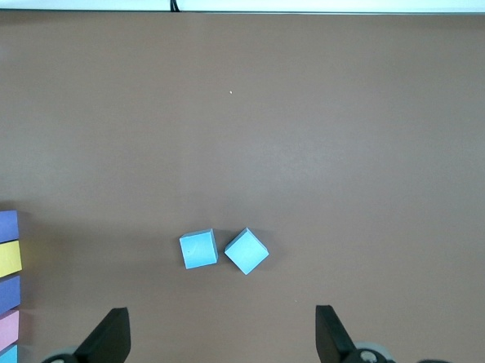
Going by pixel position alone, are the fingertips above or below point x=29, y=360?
The fingertips appear above point x=29, y=360 in the picture.
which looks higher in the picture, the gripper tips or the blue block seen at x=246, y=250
The blue block seen at x=246, y=250 is higher in the picture.
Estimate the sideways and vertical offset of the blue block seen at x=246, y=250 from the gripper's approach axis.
To center the blue block seen at x=246, y=250 on the tool axis, the gripper moves 2.0 centimetres right and 9.3 centimetres down.
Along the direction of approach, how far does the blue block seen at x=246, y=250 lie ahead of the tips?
Depth-wise, along the approach, the blue block seen at x=246, y=250 lies in front of the fingers by 43.1 centimetres.
